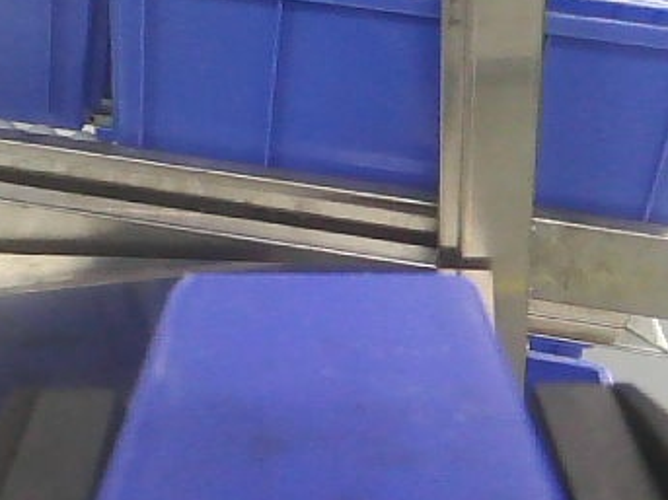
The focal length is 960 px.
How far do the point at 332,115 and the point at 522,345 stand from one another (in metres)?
0.212

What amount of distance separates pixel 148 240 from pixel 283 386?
0.606 metres

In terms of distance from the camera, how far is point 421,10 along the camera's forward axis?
65.2 cm

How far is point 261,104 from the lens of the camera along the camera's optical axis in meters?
0.703

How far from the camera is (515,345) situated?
26.40 inches

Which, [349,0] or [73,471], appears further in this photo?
[349,0]

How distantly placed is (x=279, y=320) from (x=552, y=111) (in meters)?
0.600

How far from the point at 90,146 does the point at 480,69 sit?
297 mm

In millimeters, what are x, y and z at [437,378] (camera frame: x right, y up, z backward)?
(11, -14, -104)

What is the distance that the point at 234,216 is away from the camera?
28.05 inches

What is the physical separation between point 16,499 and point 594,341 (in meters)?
0.673

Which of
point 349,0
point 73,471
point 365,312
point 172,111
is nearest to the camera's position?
point 73,471

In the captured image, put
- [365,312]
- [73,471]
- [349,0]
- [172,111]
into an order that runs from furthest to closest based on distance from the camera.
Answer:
[172,111] → [349,0] → [365,312] → [73,471]

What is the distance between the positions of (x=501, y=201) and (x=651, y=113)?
0.134m

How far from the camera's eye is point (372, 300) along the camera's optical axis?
0.119 m

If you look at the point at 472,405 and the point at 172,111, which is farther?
the point at 172,111

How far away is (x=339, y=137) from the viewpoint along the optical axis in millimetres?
709

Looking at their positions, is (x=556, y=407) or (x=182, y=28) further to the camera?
(x=182, y=28)

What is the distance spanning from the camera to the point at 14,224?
70.0 cm

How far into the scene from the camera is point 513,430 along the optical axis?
0.096m

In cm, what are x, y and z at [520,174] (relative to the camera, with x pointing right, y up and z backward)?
(12.2, 5.0, -62.9)

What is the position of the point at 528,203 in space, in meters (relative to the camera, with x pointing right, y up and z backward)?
(0.128, 0.031, -0.636)

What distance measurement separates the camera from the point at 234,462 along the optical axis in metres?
0.094
